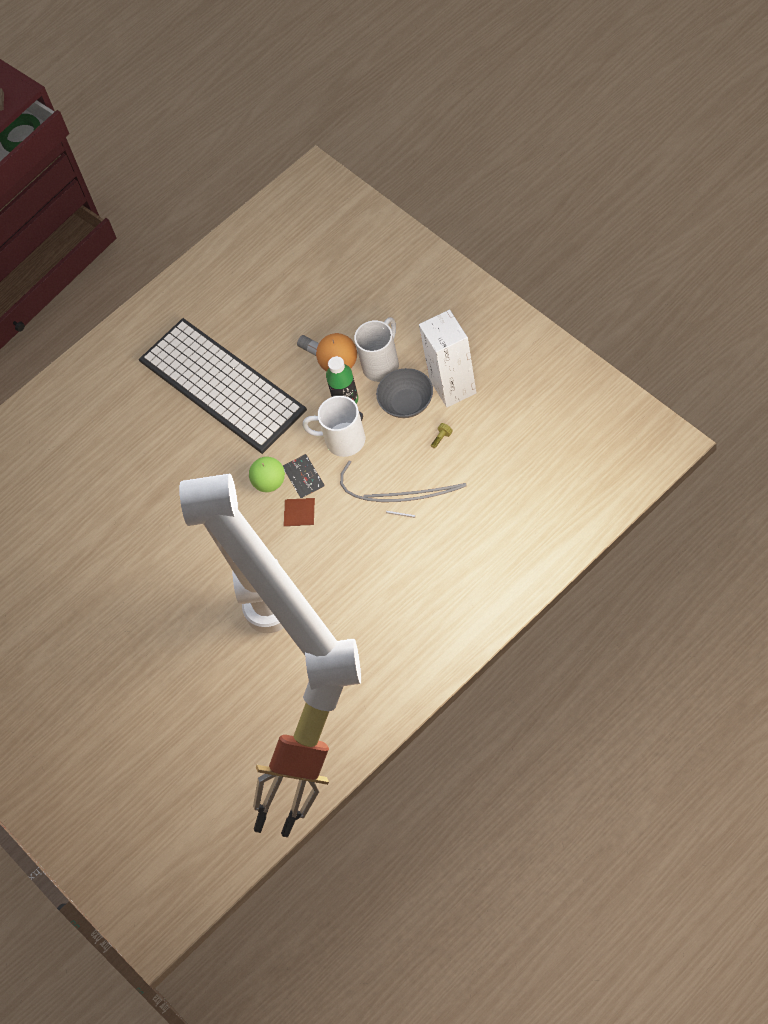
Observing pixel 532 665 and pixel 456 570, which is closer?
pixel 456 570

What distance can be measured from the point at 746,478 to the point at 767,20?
1.47m

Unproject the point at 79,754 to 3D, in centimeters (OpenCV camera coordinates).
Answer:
(-55.6, 44.3, 329.9)

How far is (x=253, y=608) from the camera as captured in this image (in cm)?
334.6

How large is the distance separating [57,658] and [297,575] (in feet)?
1.57

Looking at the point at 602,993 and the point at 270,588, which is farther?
the point at 602,993

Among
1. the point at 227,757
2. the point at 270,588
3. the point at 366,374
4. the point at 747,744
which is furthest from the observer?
the point at 747,744

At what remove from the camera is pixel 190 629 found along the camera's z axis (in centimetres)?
339.4

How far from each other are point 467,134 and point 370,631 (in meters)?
2.05

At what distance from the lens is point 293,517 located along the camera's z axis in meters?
3.48

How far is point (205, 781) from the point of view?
3241mm

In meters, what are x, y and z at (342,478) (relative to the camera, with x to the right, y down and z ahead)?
(-0.081, -0.065, 3.505)

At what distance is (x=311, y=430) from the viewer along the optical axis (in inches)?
139.02

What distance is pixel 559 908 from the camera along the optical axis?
3.87 m

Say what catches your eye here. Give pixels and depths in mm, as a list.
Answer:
- battery (307, 344): 3647 mm

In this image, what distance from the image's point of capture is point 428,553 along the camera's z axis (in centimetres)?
340.7

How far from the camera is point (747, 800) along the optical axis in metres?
3.93

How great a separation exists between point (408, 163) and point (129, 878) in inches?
95.23
